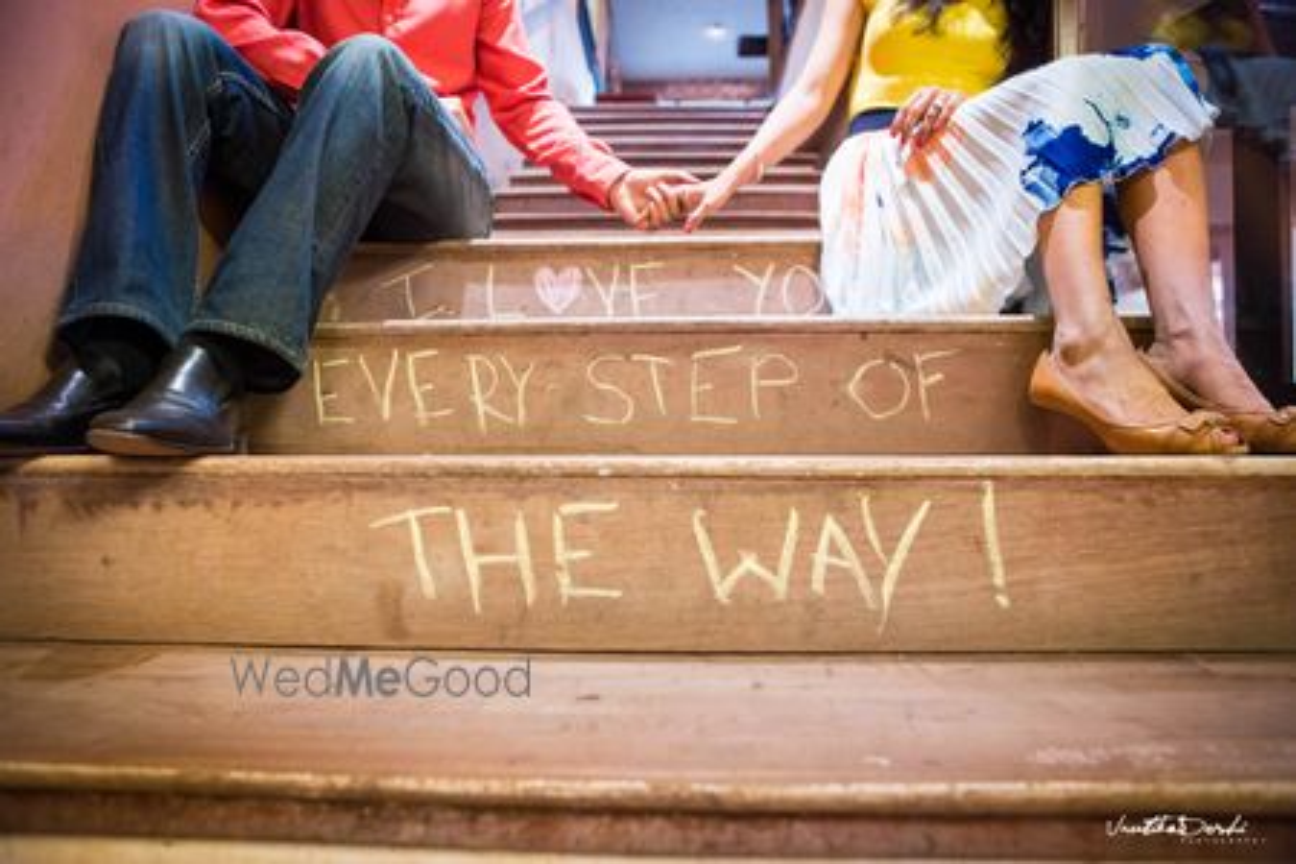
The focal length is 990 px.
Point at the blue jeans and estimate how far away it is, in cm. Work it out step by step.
Pixel: (272, 185)
Opposite edges: (87, 231), (462, 133)
Size in the image = √((462 − 87)² + (231 − 133)²) = 388 px
True size ≈ 40.2 cm
Distance from the camera = focal length × true size / size in the image = 990 × 40.2 / 388 = 102.6 cm
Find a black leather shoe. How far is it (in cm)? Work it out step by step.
Pixel: (177, 410)
Opposite edges: (90, 444), (237, 387)
Size in the image = √((237 − 90)² + (444 − 387)²) = 158 px
True size ≈ 13.8 cm
Distance from the camera = focal length × true size / size in the image = 990 × 13.8 / 158 = 86.5 cm
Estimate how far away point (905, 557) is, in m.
0.835
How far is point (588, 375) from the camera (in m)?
1.040
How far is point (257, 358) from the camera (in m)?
0.958
